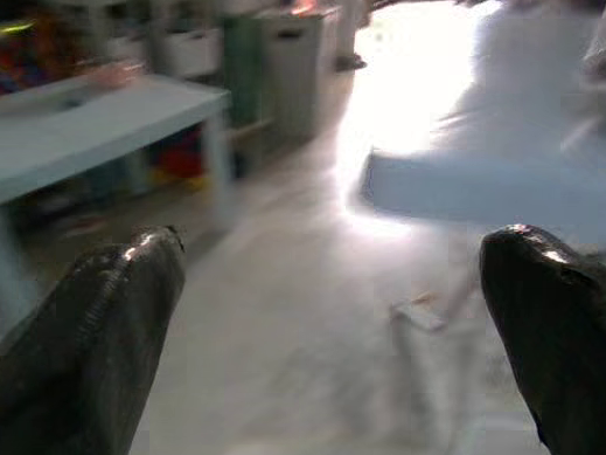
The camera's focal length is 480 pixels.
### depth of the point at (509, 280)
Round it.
About 9 cm

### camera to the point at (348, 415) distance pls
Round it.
About 95 cm

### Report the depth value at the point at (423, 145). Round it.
About 31 cm

